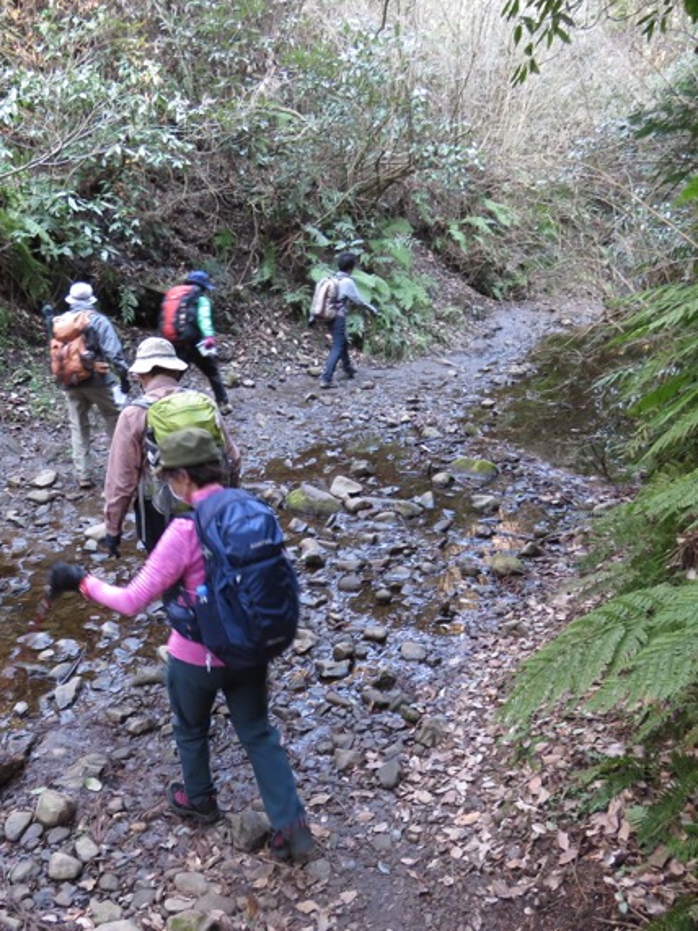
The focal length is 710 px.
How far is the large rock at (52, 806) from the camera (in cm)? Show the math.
Edge pixels: (34, 808), (75, 808)
Physical span ≈ 19.9 cm
Span in the image = 75 - 34 = 41 px
Depth = focal length · physical span / span in the image = 710 · 19.9 / 41 = 344.6 cm
